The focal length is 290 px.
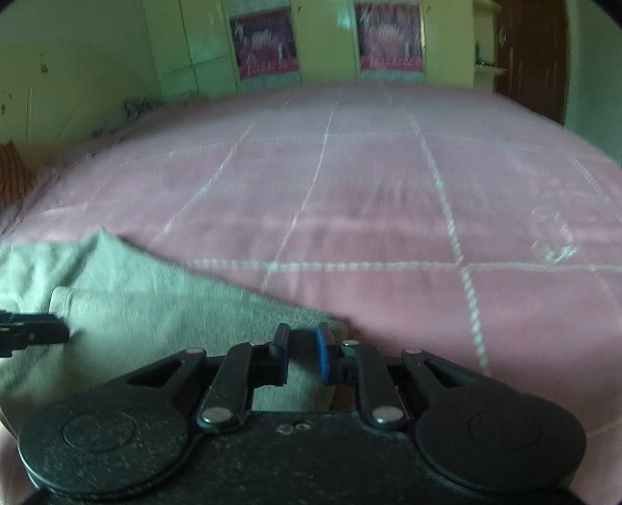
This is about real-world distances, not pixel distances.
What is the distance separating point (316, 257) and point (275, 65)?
6.151ft

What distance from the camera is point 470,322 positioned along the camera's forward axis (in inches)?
6.16

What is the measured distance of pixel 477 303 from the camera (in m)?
0.166

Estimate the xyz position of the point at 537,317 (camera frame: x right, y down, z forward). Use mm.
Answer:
(158, 35, 147)

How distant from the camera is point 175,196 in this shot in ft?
1.128

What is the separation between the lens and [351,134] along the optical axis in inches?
16.73

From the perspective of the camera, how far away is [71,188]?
52.4cm

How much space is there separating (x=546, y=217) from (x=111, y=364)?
15.72 inches

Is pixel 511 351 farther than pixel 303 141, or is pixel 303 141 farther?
pixel 303 141

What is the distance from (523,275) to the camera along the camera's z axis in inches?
6.96

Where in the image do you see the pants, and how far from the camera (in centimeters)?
(128, 307), 18.3 centimeters

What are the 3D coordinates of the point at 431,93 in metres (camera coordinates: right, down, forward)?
(0.374, -0.509, 0.678)

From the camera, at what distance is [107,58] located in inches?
41.99

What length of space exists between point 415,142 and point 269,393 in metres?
0.403

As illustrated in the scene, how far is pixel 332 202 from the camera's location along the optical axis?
279 mm

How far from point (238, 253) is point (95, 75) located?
1.710 m

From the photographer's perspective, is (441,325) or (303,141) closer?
(441,325)

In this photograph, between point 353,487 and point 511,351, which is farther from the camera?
point 511,351
